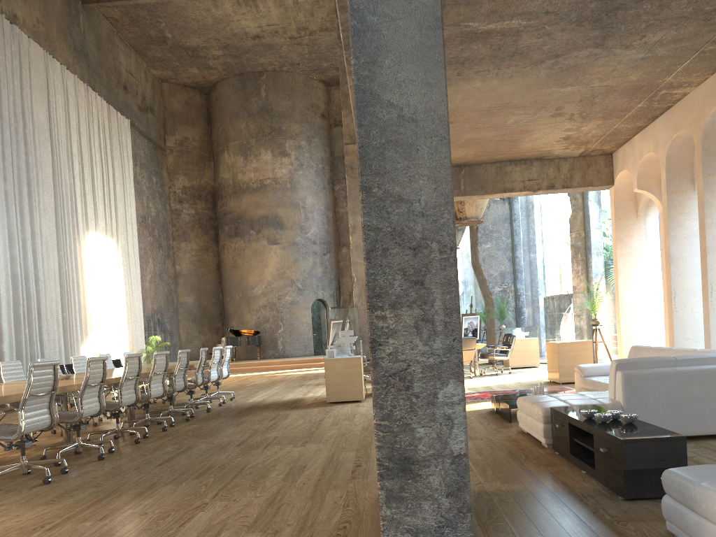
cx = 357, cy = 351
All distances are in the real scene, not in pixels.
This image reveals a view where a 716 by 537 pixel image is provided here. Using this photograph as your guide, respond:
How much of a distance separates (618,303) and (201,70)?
63.8 ft

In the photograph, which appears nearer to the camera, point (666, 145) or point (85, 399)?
point (85, 399)

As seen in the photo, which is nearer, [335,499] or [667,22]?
[335,499]

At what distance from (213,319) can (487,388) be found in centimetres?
1713

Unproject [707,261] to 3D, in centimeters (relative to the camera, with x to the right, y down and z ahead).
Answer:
(432, -111, 759)

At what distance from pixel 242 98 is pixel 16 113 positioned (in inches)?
456

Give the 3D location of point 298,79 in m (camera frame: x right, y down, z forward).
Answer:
(-2.37, -10.79, 24.35)

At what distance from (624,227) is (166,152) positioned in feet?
63.5

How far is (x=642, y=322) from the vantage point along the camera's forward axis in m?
10.5

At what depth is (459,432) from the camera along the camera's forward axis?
2.96 meters

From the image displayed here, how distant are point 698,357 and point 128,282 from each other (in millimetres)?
17707

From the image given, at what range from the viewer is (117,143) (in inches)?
764

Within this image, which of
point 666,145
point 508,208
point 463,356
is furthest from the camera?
point 508,208

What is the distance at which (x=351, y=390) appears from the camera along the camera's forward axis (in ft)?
32.1

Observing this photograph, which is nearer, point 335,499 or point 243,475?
point 335,499

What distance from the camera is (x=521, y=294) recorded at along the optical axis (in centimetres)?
2679

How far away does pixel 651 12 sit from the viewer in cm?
562

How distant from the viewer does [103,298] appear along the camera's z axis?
17676mm

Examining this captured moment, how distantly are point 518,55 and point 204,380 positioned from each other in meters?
6.63

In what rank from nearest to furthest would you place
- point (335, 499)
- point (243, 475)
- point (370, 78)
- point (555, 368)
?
point (370, 78) → point (335, 499) → point (243, 475) → point (555, 368)

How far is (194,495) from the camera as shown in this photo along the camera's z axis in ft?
14.5

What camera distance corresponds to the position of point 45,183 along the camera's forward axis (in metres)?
15.0

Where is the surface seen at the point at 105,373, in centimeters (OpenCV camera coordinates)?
(-263, 23, 640)
